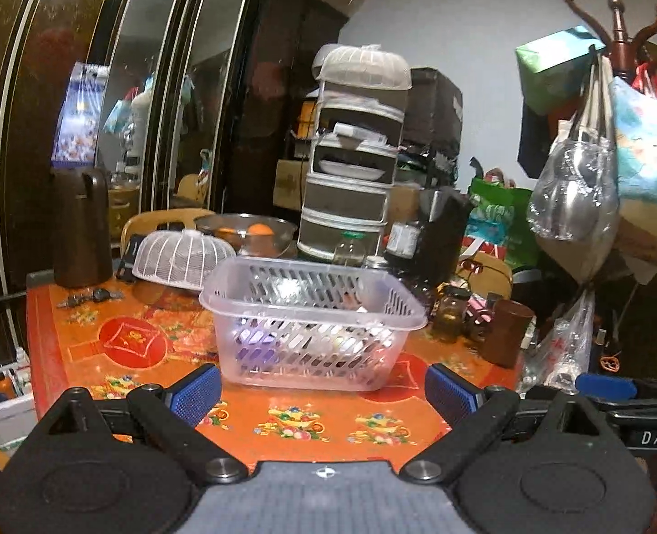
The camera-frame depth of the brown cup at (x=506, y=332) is 57 centimetres.
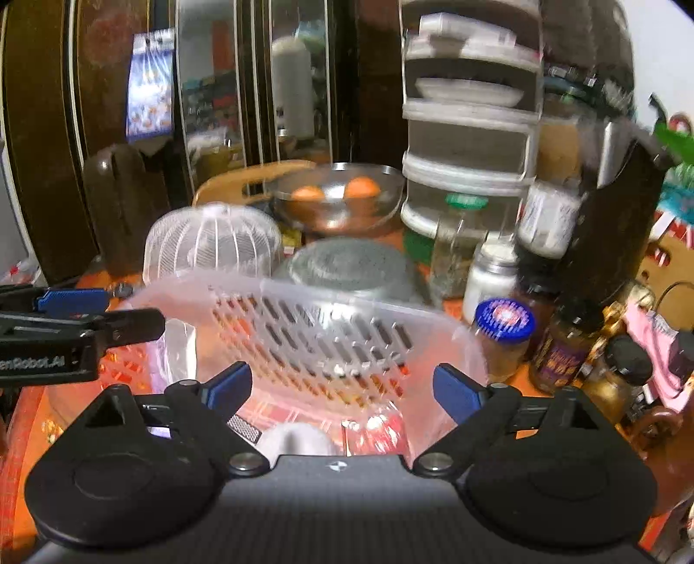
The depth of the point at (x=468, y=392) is 10 centimetres.
